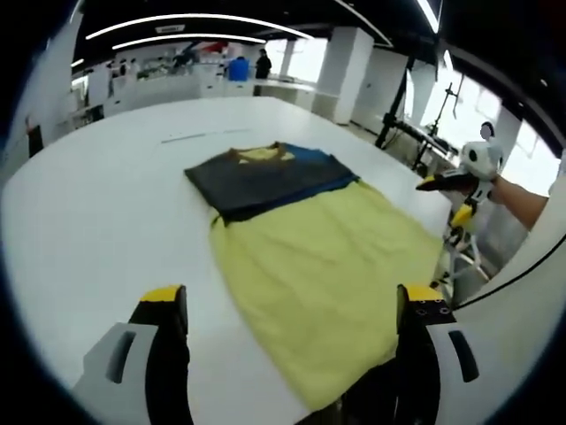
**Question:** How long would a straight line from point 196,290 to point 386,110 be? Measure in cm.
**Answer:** roughly 486.5 centimetres

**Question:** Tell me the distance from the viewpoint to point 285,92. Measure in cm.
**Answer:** roughly 275.5 centimetres

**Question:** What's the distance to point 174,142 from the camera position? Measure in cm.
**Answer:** roughly 40.3 centimetres

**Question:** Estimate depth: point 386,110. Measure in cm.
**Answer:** roughly 361.0 centimetres

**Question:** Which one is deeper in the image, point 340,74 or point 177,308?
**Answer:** point 340,74

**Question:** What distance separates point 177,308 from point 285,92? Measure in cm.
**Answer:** roughly 336.2 centimetres

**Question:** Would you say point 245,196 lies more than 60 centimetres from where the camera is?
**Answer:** no

